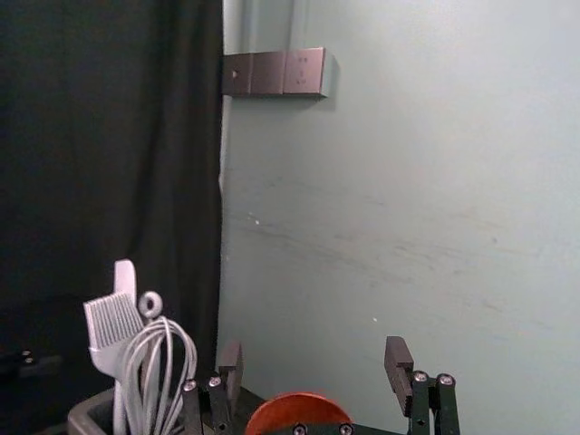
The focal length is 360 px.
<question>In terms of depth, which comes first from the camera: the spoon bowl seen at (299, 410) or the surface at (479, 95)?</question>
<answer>Should be the spoon bowl seen at (299, 410).</answer>
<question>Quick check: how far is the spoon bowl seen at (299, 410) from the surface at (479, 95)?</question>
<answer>Just about 23.2 inches.</answer>
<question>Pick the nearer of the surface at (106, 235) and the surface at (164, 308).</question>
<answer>The surface at (106, 235) is nearer the lens.</answer>
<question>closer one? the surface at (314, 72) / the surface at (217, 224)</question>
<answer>The closer one is the surface at (314, 72).</answer>
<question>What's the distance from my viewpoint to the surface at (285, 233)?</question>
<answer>Around 32.5 inches.</answer>
